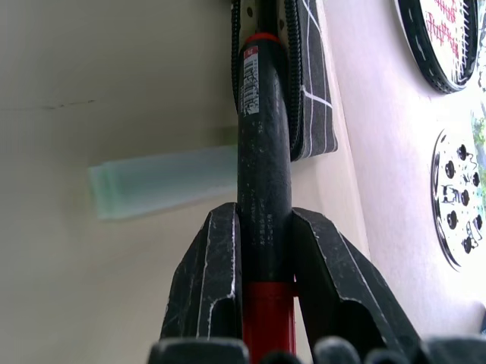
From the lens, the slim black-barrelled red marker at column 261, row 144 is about 4 in away.
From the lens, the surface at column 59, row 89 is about 5 in away.
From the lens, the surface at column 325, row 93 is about 5 in away.
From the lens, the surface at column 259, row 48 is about 4 in away.
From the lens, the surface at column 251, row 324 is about 3 in away.
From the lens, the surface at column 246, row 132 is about 4 in away.
